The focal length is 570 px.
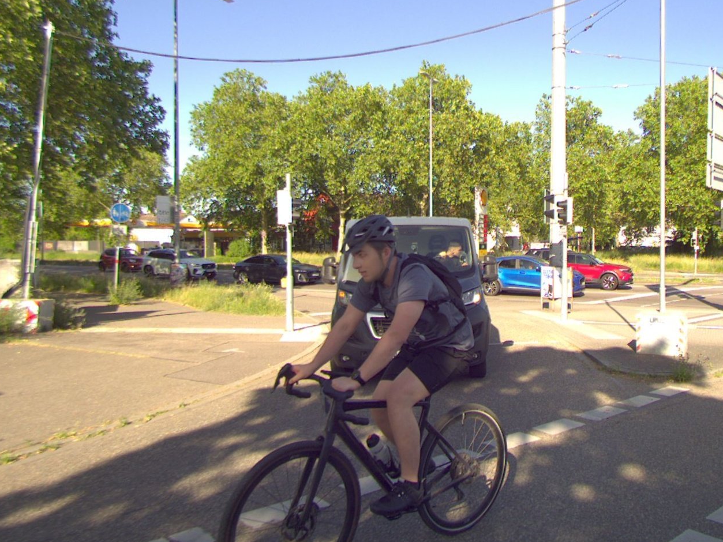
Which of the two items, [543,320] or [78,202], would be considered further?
[78,202]

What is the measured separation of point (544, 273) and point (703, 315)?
441 centimetres

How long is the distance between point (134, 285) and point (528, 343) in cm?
1721

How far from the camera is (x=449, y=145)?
1766 inches

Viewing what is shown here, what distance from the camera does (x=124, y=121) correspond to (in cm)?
1937

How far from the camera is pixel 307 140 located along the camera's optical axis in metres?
48.6

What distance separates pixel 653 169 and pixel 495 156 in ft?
89.0

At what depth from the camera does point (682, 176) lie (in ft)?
178

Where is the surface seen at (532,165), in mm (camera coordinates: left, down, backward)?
(-13871, -8252, -44919)

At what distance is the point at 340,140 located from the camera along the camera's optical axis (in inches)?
1943

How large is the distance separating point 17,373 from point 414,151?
38.4m

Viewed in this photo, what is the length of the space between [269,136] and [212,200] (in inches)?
599

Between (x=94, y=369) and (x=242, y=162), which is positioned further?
(x=242, y=162)

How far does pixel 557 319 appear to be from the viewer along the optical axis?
13347 mm

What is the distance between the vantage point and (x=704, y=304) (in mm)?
16684

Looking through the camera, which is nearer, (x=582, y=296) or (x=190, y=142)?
(x=582, y=296)

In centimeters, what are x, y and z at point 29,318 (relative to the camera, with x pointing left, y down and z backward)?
(638, 88, -1201)

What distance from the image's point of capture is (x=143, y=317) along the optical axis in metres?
14.9

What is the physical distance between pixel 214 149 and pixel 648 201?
43223 millimetres

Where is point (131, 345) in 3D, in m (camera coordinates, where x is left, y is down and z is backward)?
(3.84, 1.21, -10.26)

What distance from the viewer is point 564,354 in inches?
347

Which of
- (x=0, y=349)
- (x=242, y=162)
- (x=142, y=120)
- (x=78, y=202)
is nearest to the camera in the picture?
(x=0, y=349)

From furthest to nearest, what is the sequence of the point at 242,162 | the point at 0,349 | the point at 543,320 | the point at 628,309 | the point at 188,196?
the point at 188,196, the point at 242,162, the point at 628,309, the point at 543,320, the point at 0,349
